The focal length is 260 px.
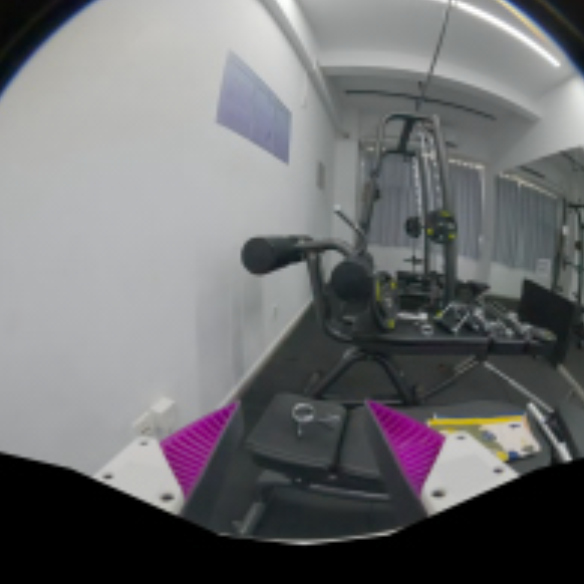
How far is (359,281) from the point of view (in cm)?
86.4

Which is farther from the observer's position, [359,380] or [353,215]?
[353,215]

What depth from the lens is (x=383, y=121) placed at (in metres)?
1.991

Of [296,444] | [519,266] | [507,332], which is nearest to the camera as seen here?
[296,444]

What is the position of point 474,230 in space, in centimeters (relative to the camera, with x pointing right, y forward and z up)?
(336.5, 395.6, 120.8)

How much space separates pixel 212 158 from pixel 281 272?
47.52 inches

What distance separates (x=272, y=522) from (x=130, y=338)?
843 mm

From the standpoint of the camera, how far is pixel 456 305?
3.685ft

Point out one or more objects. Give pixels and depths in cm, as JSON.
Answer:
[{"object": "white wall", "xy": [149, 242], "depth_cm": 74.6}]

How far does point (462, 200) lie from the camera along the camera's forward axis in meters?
3.918

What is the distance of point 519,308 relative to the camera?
2515 mm

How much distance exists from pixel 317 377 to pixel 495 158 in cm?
467.1

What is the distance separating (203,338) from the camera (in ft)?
3.678

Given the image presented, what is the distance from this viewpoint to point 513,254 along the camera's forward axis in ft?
12.128

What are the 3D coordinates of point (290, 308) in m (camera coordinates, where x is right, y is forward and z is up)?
(-0.015, 2.450, -0.152)

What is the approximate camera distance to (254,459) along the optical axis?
1.880 feet

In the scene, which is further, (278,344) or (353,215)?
(353,215)

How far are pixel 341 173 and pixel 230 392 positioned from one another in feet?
12.232
